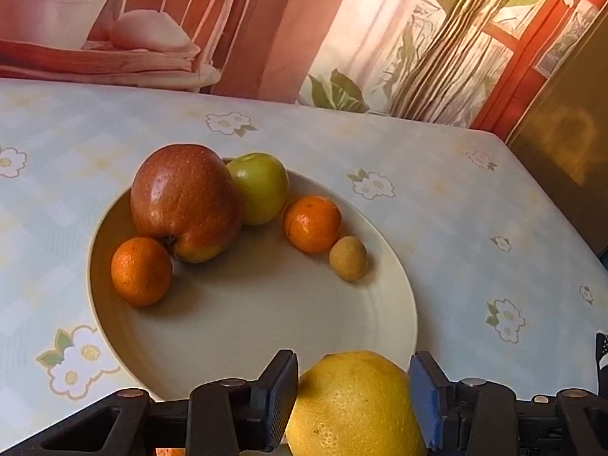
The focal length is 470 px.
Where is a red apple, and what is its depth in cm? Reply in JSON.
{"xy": [186, 203], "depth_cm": 23.4}
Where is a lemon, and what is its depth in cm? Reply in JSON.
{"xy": [352, 433], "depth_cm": 14.3}
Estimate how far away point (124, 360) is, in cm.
19.1
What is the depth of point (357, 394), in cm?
14.9
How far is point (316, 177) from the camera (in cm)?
38.4
